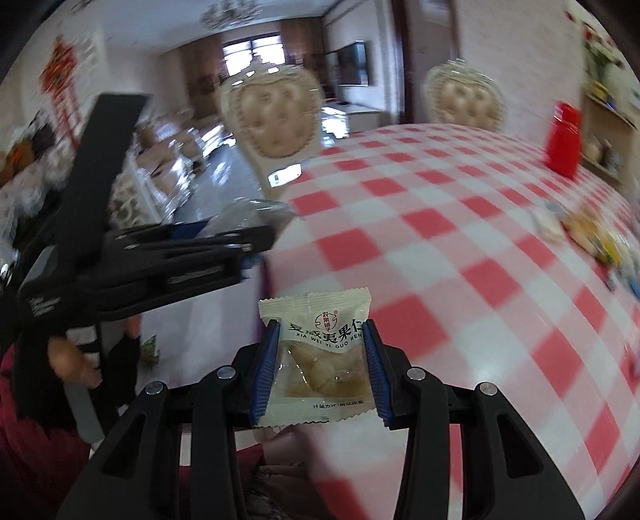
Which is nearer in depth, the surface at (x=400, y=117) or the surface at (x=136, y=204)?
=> The surface at (x=136, y=204)
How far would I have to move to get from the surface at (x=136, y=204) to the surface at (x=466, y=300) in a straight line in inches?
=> ~79.0in
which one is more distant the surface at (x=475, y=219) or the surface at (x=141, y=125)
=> The surface at (x=141, y=125)
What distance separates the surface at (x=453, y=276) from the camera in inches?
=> ~8.6in
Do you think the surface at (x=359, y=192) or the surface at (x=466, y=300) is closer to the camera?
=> The surface at (x=466, y=300)
